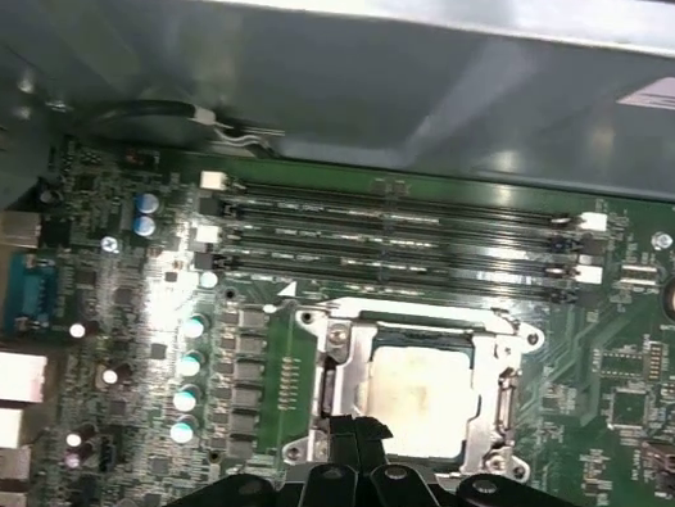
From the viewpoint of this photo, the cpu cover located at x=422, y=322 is 21.0 cm away.
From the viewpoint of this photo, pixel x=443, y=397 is 20.5 cm away.
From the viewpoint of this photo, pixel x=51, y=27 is 10.3 cm away.
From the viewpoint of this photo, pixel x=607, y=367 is 21.8 cm away.
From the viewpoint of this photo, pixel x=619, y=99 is 11.0 cm away.
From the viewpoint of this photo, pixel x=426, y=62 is 10.5 cm away.
